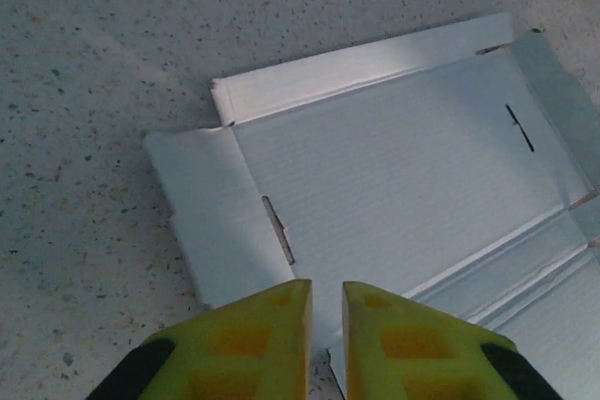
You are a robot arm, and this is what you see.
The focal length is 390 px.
### In the approach direction, what's the distance between the fingertips and the paper box @ x=402, y=179?
A: 22 centimeters
B: 10 centimeters
C: 33 centimeters
D: 14 centimeters
D

### Relative to the TCP, is the paper box @ x=402, y=179 off to the right?
A: Yes
B: No
A

